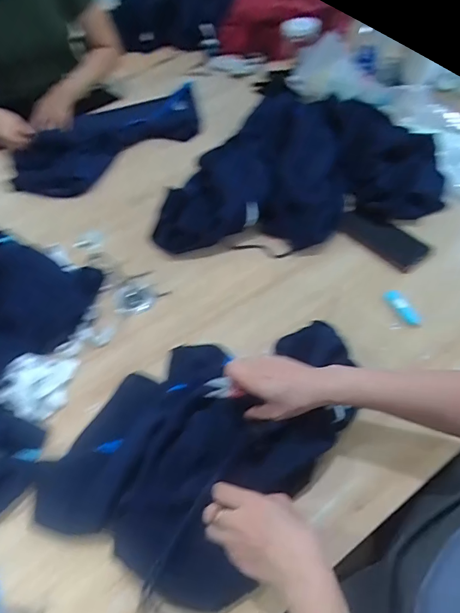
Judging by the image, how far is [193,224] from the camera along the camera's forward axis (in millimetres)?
778

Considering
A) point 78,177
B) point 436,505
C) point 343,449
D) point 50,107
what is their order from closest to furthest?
point 436,505, point 343,449, point 78,177, point 50,107

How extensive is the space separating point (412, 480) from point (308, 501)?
12.8cm

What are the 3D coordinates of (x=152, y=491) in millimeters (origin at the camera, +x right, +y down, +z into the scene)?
(-87, 210, 464)

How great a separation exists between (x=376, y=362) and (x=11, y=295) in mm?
556

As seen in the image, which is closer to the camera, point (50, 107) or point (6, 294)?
point (6, 294)

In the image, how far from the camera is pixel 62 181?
3.055ft

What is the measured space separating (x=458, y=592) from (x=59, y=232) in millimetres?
919

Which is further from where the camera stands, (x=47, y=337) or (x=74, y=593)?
(x=47, y=337)

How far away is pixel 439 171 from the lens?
2.387 ft

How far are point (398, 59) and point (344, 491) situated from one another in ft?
3.211

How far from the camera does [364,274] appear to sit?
678 mm

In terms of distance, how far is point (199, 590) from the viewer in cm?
44.4

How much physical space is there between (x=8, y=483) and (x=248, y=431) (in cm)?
32.0

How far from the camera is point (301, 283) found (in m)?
0.692

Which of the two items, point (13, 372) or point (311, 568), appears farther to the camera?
point (13, 372)

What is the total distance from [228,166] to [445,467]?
0.610 m

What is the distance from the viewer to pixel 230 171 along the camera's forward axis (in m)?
0.782

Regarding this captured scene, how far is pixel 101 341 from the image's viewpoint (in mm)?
670

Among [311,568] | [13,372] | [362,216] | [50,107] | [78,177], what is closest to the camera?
[311,568]

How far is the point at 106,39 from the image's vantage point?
1118 mm

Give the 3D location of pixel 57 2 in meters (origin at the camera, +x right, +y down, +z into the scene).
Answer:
(-0.413, -0.728, 0.980)

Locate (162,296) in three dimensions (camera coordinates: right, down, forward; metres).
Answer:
(-0.117, -0.018, 0.711)
